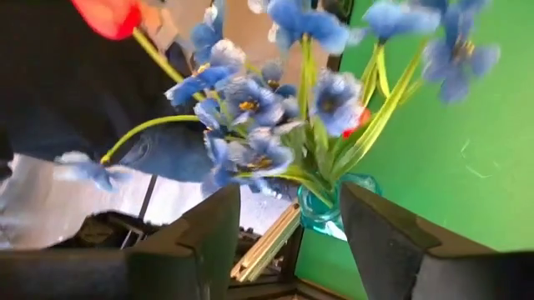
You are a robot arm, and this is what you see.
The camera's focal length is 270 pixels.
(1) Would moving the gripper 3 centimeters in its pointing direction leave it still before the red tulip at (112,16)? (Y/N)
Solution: Y
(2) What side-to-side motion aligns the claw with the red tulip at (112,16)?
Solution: left 9.7 centimeters
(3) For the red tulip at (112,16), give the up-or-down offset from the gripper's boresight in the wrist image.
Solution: up 7.2 centimeters
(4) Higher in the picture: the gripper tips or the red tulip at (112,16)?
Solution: the red tulip at (112,16)
